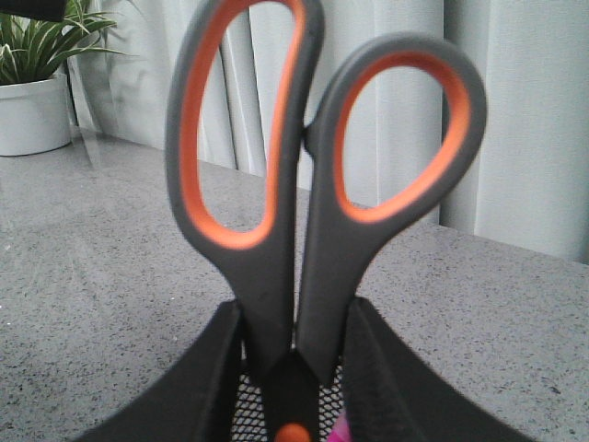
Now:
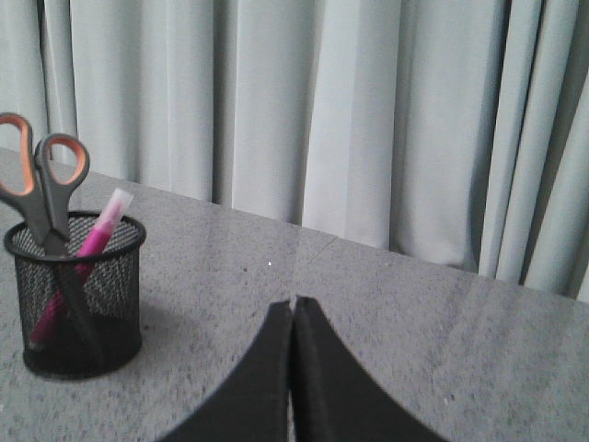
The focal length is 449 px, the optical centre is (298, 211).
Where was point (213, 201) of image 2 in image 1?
[440, 225]
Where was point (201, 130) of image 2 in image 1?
[424, 126]
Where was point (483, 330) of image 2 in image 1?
out of view
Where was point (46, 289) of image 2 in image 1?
out of view
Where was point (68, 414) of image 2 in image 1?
out of view
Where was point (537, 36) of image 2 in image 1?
out of view
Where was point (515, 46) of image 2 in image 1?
out of view
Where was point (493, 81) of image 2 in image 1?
out of view
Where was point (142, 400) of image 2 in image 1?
out of view
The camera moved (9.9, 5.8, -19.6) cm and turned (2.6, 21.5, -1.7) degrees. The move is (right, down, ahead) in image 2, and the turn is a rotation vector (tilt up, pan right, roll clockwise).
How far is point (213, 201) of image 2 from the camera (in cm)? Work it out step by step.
In image 1: (440, 225)
Lens distortion: small
Without the rotation = (440, 225) rotated by (-2.6, -21.5, 1.7) degrees = (266, 246)
Shift in x = 266 − 213 = 53 px
Pixels from centre = 266 − 298 = -32 px
Depth = (focal length × move right − pixels from centre × move ahead) / shift = (449 × 9.9 − (-32) × (-19.6)) / 53 = (4445.1 − 627.2) / 53 = 3817.9 / 53 = 72.0 cm
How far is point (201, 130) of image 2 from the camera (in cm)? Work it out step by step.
In image 1: (424, 126)
Lens distortion: small
Without the rotation = (424, 126) rotated by (-2.6, -21.5, 1.7) degrees = (254, 151)
Shift in x = 254 − 201 = 53 px
Pixels from centre = 254 − 298 = -44 px
Depth = (focal length × move right − pixels from centre × move ahead) / shift = (449 × 9.9 − (-44) × (-19.6)) / 53 = (4445.1 − 862.4) / 53 = 3582.7 / 53 = 67.6 cm
